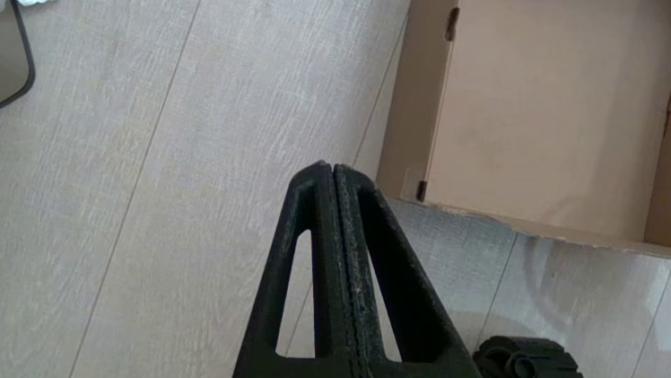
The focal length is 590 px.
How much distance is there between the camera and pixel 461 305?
0.692 metres

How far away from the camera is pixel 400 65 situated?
0.653m

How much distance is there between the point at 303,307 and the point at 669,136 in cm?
48.2

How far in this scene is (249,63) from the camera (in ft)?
2.039

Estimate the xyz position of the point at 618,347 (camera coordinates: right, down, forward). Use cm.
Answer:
(34.7, 19.7, 74.7)

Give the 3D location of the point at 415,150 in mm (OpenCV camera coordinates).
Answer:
(74, -36, 565)

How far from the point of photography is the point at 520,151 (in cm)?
69.6

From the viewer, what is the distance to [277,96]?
2.071 feet

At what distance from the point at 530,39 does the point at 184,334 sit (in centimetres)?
51.0

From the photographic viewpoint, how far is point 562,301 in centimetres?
72.5

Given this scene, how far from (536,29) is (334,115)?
254mm

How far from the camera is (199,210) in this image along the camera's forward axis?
61.7cm

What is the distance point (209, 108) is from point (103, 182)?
0.135 metres

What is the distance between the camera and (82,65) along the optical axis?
578 millimetres

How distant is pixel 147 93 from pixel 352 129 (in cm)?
22.4

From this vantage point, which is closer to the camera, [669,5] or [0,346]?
[0,346]

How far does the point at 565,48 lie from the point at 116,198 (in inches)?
20.95

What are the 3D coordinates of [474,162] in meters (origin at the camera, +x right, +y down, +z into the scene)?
(0.156, -0.030, 0.682)

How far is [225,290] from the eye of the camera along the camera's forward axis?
0.629 meters

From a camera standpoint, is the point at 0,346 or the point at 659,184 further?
the point at 659,184

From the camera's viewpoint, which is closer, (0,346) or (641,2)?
(0,346)
